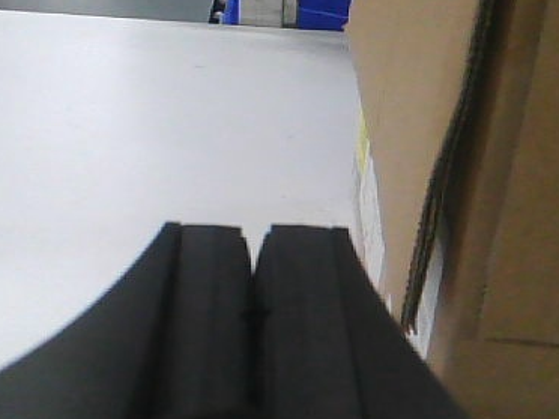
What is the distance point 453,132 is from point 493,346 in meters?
0.05

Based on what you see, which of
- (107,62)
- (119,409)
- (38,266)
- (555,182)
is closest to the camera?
(119,409)

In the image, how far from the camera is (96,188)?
0.48 meters

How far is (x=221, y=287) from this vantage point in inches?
3.74

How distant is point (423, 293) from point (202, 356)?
4.95 inches

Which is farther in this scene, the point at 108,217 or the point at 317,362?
the point at 108,217

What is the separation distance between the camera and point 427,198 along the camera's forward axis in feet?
0.61

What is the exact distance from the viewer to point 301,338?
85mm

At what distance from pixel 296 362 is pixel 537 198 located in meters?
0.10

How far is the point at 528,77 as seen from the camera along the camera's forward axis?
0.481 feet

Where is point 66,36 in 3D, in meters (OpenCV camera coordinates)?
(-0.209, -0.169, 0.706)

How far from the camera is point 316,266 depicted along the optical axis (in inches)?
3.88

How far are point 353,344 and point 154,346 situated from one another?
2.2cm

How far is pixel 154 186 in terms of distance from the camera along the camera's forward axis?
1.593ft

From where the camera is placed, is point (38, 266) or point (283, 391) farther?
point (38, 266)

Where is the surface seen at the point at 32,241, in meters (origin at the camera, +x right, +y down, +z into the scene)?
(-0.141, 0.018, 0.422)

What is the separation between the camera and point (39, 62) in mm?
644

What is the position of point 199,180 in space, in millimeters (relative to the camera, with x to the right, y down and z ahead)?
(-54, -19, 496)

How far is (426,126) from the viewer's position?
0.625 ft

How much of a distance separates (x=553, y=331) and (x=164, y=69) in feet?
1.71

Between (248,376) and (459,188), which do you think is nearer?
(248,376)

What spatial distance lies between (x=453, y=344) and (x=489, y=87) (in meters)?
0.07

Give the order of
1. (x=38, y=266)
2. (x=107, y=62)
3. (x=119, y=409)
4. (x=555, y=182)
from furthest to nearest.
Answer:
(x=107, y=62) → (x=38, y=266) → (x=555, y=182) → (x=119, y=409)
